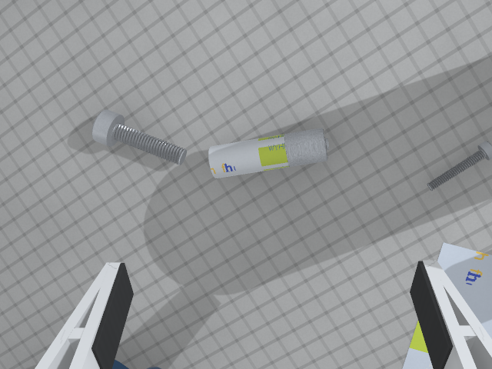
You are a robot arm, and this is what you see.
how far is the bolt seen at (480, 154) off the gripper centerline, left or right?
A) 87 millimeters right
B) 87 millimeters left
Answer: A
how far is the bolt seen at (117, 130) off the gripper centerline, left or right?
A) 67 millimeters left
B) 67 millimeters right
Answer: A
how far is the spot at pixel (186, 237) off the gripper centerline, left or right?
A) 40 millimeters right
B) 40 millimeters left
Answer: B
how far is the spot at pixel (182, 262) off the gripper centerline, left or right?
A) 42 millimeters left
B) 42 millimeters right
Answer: A
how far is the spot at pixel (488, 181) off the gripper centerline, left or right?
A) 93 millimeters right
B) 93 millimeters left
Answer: A
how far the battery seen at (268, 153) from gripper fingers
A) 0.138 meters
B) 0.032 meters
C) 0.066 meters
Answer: C
